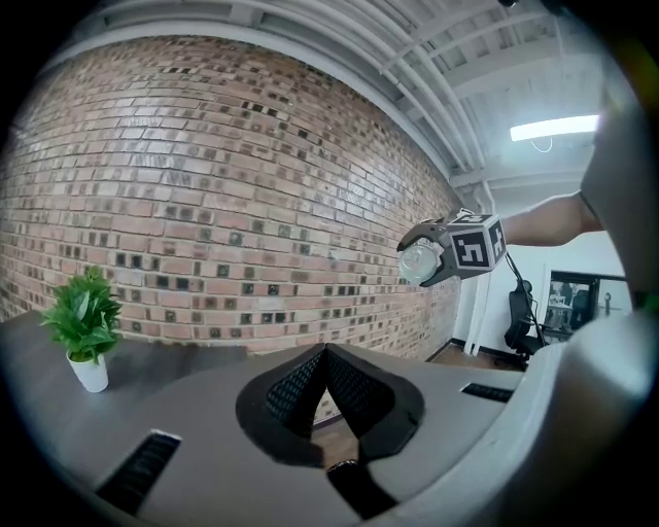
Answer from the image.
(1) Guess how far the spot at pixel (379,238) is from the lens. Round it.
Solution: Approximately 89 centimeters.
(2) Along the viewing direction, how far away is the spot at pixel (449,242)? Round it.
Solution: Approximately 21 centimeters.
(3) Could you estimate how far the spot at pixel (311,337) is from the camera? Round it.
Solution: Approximately 69 centimeters.
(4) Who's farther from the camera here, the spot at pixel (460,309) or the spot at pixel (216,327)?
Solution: The spot at pixel (460,309).
